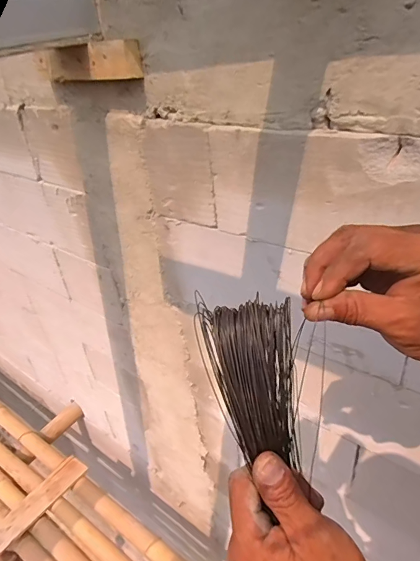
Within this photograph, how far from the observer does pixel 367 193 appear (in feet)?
1.65

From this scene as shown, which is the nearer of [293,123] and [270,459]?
[270,459]

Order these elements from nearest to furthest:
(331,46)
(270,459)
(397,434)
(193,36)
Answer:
(270,459) → (331,46) → (193,36) → (397,434)

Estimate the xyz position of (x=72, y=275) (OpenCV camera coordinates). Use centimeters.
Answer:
(-40.4, -1.4, 115.6)

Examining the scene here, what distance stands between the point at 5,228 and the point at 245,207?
969 mm

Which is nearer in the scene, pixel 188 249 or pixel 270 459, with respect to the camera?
pixel 270 459

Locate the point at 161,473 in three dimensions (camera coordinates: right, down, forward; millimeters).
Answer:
(-189, 759, 1552)

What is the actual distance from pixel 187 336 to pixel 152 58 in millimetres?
580

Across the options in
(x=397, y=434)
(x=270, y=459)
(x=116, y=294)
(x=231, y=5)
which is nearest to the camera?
(x=270, y=459)

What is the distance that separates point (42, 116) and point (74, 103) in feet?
0.41

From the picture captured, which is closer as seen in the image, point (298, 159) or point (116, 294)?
point (298, 159)

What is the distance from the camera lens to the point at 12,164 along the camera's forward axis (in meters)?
1.03

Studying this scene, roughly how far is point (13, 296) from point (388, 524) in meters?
1.46

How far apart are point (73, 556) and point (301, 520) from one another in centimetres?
136.1

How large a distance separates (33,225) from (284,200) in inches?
33.14

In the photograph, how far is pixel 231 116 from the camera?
0.58 meters

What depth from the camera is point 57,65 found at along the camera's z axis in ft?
2.34

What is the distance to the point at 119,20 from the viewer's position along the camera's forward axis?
0.63 m

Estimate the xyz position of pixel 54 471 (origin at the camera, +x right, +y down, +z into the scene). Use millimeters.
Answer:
(-553, 676, 1401)

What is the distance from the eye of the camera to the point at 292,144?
1.739 feet

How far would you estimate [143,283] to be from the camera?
93.3 cm

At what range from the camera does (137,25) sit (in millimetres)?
614

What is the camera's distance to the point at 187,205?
71.4 cm
